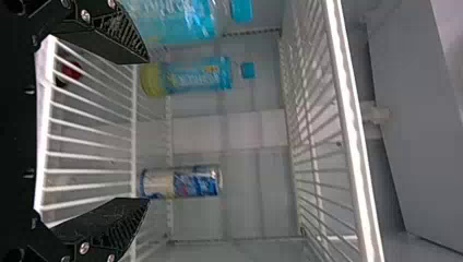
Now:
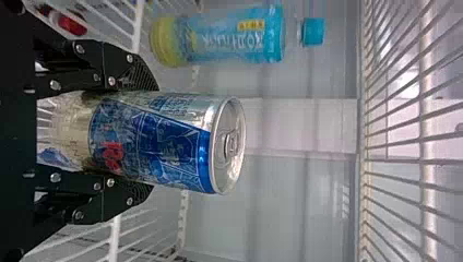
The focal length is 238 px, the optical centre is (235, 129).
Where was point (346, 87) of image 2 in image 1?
[276, 102]
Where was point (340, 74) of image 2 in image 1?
[271, 93]
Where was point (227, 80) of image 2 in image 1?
[193, 103]
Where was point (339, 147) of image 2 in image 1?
[276, 142]
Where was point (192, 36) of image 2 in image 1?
[172, 77]
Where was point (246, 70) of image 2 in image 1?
[206, 95]
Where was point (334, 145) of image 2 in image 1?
[273, 141]
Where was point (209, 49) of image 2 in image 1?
[184, 85]
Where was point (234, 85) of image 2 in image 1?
[199, 107]
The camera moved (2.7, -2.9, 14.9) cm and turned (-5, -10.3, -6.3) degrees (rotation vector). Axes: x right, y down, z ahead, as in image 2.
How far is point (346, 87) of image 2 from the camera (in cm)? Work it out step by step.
Match in image 1: (276, 102)
Lens distortion: small
Without the rotation = (276, 102) rotated by (5, 10.3, 6.3) degrees = (327, 86)
Disparity in x = 327 - 346 = -19 px
Pixels from centre = 327 - 235 = 92 px
Depth = (focal length * move right - pixels from centre * move ahead) / disparity = (238 * 2.7 - 92 * 14.9) / (-19) = (642.6 - 1370.8) / (-19) = -728.2 / (-19) = 38.3 cm
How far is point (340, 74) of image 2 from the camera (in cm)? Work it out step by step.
Match in image 1: (271, 93)
Lens distortion: small
Without the rotation = (271, 93) rotated by (5, 10.3, 6.3) degrees = (323, 76)
Disparity in x = 323 - 340 = -17 px
Pixels from centre = 323 - 235 = 88 px
Depth = (focal length * move right - pixels from centre * move ahead) / disparity = (238 * 2.7 - 88 * 14.9) / (-17) = (642.6 - 1311.2) / (-17) = -668.6 / (-17) = 39.3 cm
